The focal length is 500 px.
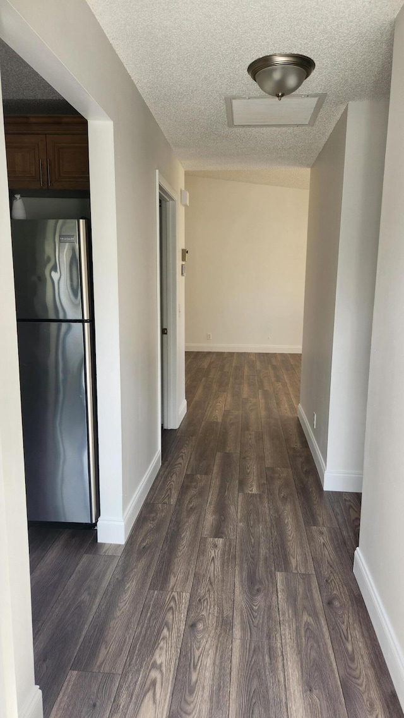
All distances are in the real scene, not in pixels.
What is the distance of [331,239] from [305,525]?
6.13ft

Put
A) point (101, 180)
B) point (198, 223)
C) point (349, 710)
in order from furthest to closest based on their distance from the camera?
point (198, 223) > point (101, 180) > point (349, 710)

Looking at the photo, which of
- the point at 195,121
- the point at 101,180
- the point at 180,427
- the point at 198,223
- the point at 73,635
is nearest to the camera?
the point at 73,635

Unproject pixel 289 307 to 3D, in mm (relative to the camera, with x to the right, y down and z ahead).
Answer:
(1519, -888, 8602)

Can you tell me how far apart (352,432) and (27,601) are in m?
2.32

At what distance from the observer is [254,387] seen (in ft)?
20.5

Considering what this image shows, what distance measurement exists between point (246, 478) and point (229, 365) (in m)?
4.14

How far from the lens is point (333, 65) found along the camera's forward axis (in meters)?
2.35

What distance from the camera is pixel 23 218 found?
274 centimetres

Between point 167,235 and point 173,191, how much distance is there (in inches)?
14.3

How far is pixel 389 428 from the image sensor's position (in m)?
1.93

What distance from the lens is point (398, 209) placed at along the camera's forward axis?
187cm

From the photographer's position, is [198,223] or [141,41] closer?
[141,41]

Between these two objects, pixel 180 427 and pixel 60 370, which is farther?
pixel 180 427

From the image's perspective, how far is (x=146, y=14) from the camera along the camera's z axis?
1.91 m

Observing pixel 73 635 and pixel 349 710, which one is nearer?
pixel 349 710

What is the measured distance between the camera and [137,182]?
110 inches

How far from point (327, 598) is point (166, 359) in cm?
266

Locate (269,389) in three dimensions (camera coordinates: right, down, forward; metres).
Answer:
(0.83, 0.38, 6.11)

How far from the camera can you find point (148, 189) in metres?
3.06

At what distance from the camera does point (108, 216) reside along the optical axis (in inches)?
91.6

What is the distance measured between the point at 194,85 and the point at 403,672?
2743mm

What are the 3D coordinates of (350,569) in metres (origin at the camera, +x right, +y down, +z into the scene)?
(0.72, 1.02, 2.39)
